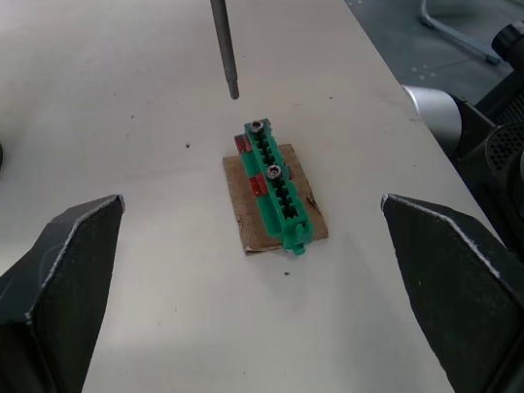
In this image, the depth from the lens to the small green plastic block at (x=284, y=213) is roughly 5 in.
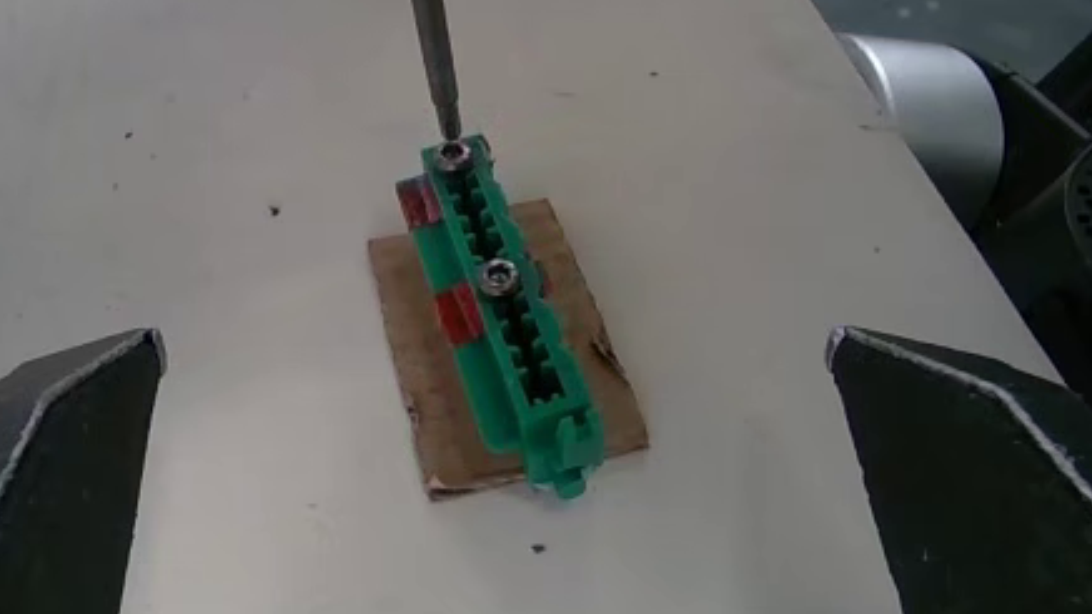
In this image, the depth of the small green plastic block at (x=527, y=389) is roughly 5 in.
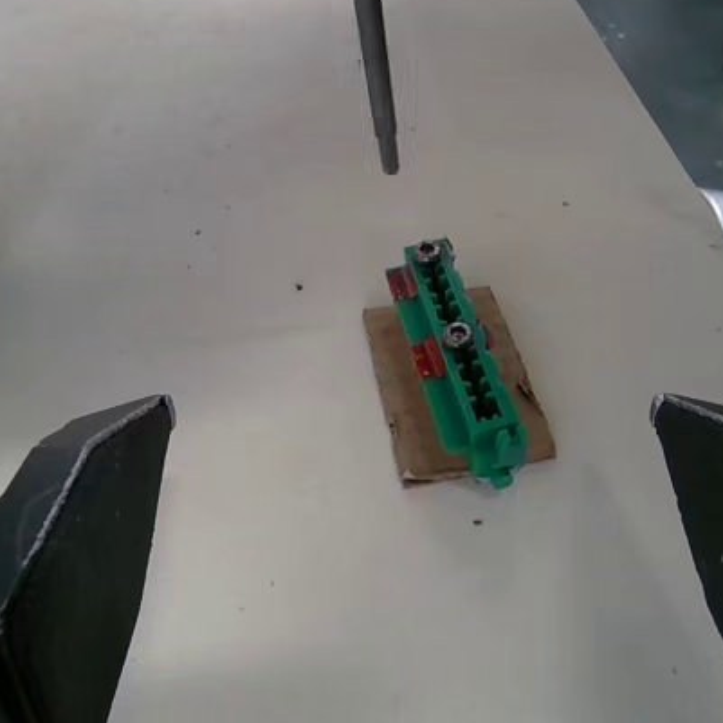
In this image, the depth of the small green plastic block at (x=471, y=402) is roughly 5 in.
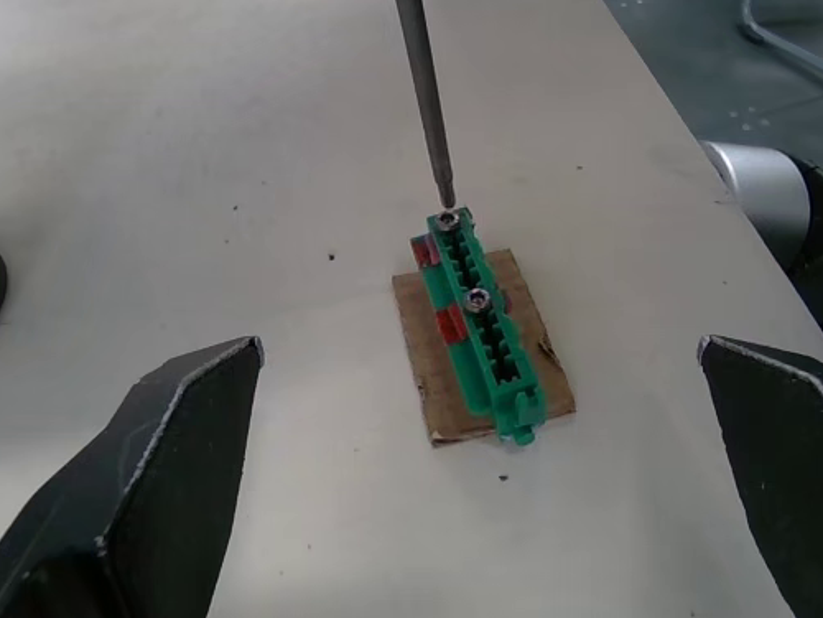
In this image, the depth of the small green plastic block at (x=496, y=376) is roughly 5 in.
